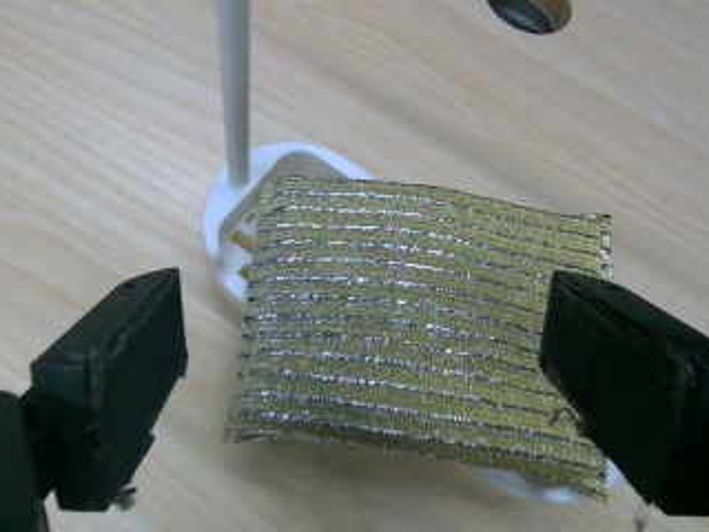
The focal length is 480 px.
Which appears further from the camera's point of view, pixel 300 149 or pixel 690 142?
pixel 690 142

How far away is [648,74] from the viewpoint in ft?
0.88

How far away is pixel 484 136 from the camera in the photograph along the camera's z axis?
0.23 m

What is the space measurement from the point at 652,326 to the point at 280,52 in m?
0.21

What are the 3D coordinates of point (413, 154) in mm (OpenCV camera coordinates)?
(26, -51, 222)

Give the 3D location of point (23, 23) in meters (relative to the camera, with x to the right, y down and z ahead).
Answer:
(-0.152, -0.111, 0.209)

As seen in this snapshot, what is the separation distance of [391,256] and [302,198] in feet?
0.12

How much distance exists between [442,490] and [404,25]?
218mm

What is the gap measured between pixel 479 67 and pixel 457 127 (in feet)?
0.14

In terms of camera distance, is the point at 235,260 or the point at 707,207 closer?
the point at 235,260

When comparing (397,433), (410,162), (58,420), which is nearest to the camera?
(58,420)

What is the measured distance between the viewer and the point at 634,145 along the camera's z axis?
0.25m

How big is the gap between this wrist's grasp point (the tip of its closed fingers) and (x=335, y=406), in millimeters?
42

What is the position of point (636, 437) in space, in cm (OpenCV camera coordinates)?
(4.2, 2.6, 7.5)

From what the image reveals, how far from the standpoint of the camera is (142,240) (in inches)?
7.20

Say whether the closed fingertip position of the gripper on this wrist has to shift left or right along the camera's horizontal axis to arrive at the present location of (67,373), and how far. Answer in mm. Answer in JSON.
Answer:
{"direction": "left", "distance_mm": 39}

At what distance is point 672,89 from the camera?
0.880 ft

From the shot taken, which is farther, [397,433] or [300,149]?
[300,149]

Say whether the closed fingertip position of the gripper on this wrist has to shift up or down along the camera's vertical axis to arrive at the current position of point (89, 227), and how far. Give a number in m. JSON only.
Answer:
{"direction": "up", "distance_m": 0.022}

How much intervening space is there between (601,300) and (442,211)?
8.2cm

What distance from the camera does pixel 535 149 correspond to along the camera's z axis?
0.774ft

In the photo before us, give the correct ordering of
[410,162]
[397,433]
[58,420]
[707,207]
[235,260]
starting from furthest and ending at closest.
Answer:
[707,207]
[410,162]
[235,260]
[397,433]
[58,420]

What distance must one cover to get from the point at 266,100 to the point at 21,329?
137mm

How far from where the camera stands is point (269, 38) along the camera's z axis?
23.1 cm

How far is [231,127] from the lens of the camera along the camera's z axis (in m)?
0.14

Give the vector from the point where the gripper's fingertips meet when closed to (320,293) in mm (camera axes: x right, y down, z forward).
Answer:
(-12, 2, 36)

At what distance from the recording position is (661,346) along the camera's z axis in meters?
0.07
